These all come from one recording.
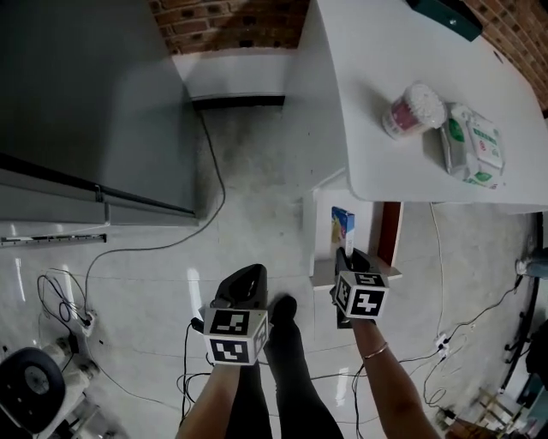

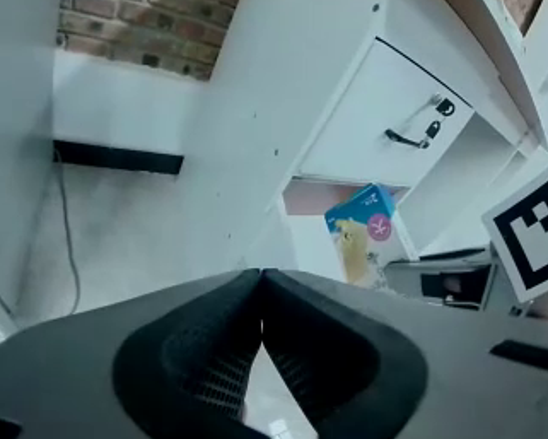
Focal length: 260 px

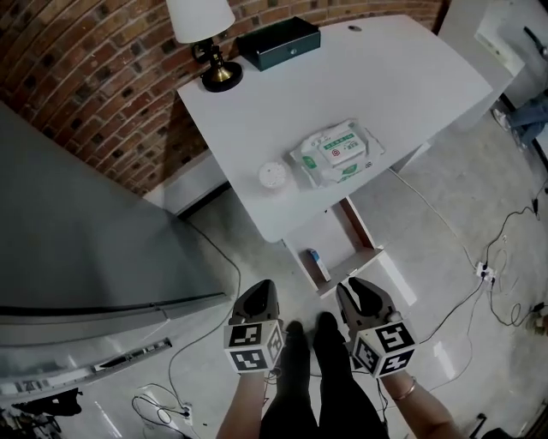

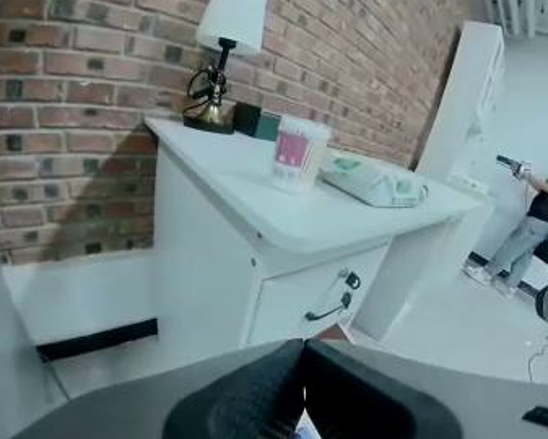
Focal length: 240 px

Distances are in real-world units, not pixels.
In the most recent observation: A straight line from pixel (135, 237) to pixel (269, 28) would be 0.799 metres long.
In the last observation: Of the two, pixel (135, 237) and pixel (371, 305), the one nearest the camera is pixel (135, 237).
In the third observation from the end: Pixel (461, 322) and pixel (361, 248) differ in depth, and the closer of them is pixel (461, 322).
